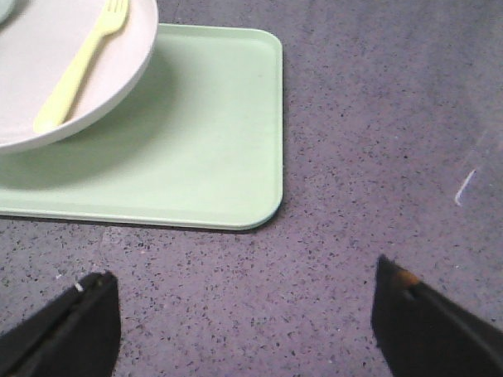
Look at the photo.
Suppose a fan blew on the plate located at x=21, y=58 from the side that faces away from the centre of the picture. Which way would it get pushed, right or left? right
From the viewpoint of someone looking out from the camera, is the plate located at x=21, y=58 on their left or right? left
